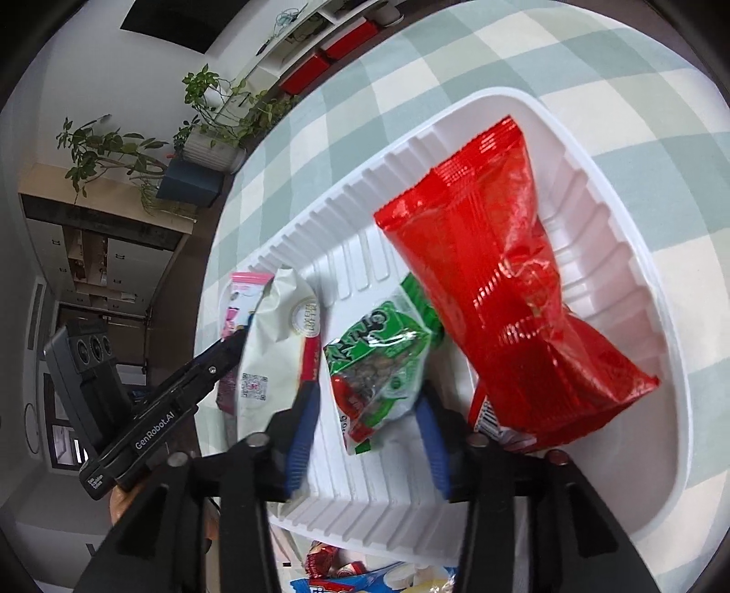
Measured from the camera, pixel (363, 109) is 7.1 in away.
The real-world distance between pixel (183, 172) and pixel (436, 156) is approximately 99.6 in.
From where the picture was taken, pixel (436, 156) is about 4.5 in away.
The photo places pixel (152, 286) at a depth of 133.3 in.
